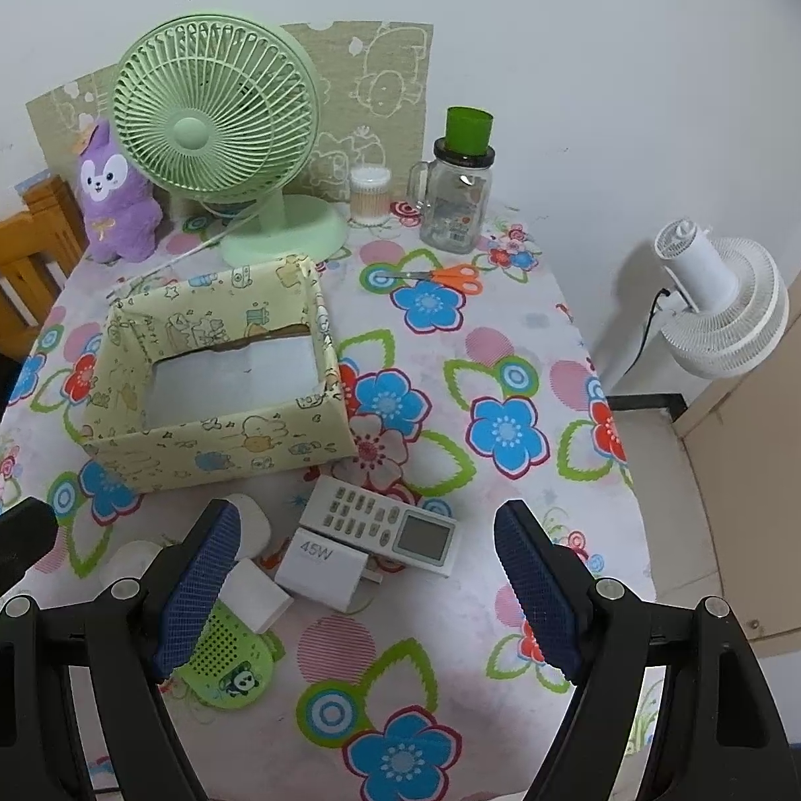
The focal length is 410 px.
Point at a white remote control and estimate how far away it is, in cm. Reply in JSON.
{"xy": [378, 524], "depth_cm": 29.6}
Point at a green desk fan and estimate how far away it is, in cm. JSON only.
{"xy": [217, 100], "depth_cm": 25.2}
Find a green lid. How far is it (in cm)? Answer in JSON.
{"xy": [466, 124], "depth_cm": 35.7}
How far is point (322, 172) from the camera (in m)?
0.536
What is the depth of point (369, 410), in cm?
37.4
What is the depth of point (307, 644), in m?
0.264
